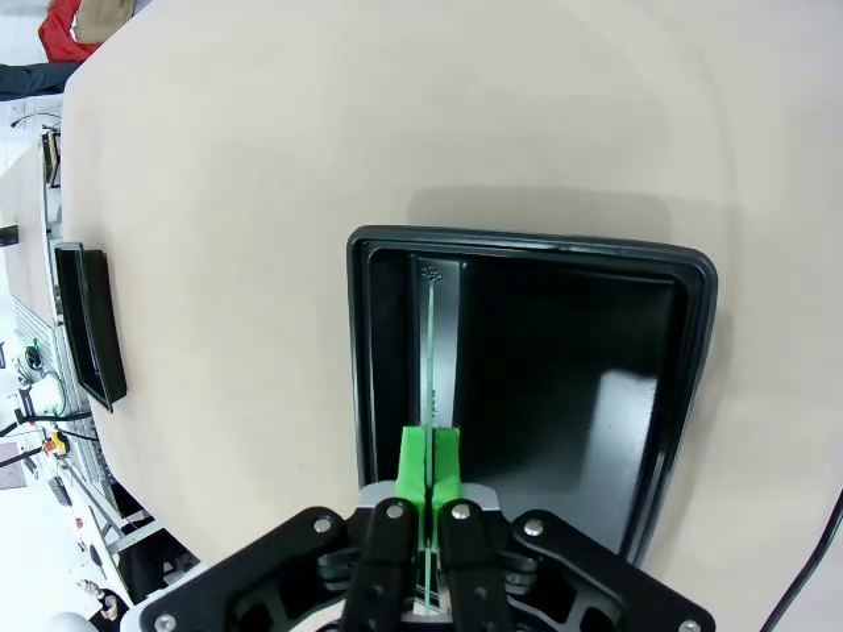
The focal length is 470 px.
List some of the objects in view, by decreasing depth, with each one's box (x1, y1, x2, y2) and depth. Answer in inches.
1. black plastic tray: [55, 244, 126, 412], 15.5 in
2. black plastic tray: [348, 226, 717, 564], 7.2 in

